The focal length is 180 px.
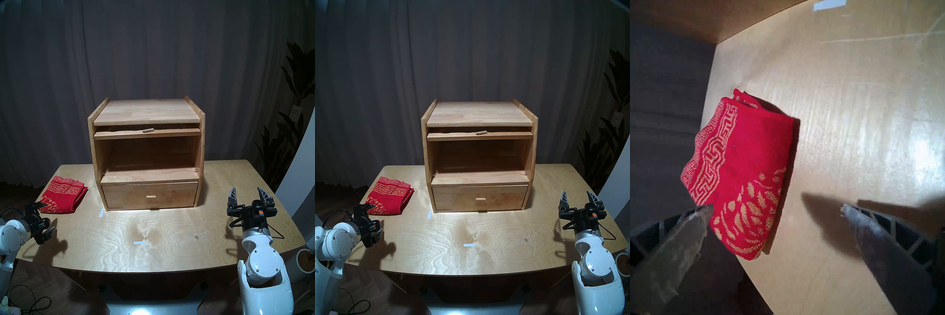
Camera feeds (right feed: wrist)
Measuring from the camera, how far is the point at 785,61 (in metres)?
0.21

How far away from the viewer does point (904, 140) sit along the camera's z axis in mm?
116

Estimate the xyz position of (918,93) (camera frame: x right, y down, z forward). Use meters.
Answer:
(0.086, -0.042, 0.109)

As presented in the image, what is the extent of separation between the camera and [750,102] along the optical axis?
224mm

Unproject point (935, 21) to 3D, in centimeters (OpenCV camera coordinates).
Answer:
(10.2, -9.3, 9.5)

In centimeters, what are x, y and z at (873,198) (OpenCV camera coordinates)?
(6.4, 3.0, 12.9)

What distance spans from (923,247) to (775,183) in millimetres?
136

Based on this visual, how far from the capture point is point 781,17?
0.723 ft

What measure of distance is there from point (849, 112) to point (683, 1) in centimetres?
28.0

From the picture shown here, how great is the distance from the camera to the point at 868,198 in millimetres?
132

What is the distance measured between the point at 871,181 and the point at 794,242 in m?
0.11

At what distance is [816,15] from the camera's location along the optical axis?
6.92 inches

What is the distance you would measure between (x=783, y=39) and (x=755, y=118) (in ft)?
0.37

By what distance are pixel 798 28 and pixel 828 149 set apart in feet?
0.49

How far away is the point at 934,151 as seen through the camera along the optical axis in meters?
0.10

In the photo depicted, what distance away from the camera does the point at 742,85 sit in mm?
289

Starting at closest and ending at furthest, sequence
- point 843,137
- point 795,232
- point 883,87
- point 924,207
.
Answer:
point 924,207
point 883,87
point 843,137
point 795,232

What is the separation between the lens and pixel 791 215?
0.19 meters

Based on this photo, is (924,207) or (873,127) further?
(873,127)

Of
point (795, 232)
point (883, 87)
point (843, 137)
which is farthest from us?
point (795, 232)

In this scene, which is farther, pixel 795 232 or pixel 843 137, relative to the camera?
pixel 795 232

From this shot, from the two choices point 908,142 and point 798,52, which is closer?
point 908,142

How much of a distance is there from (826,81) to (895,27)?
7.0 centimetres
